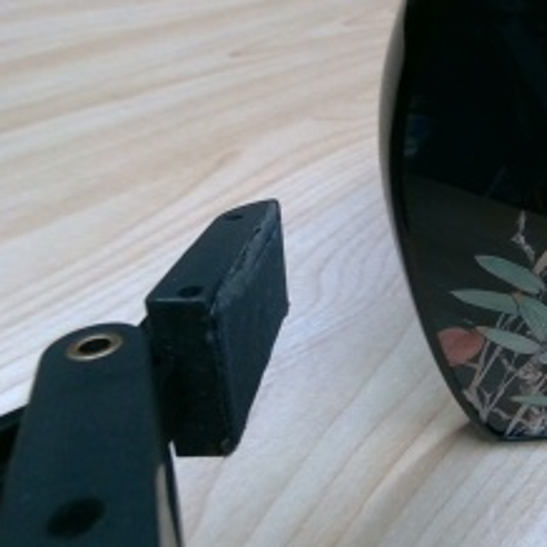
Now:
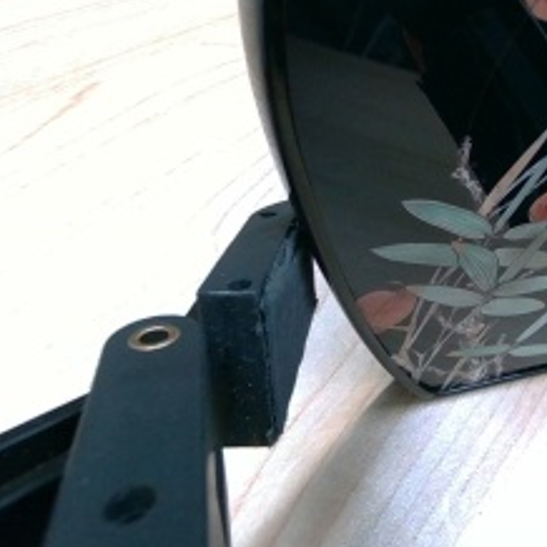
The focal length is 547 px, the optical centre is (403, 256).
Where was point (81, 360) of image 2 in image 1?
hidden
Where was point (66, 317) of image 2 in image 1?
hidden
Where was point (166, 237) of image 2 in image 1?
hidden
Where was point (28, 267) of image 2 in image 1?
hidden
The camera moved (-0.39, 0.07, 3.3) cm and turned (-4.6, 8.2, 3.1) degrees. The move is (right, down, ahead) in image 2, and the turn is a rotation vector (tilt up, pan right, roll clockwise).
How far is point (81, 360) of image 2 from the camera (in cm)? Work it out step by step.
Match in image 1: hidden, so can't triangulate
Depth by eye ≈ 13.0 cm
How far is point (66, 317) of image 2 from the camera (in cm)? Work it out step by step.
Match in image 1: hidden, so can't triangulate
Depth by eye ≈ 13.4 cm
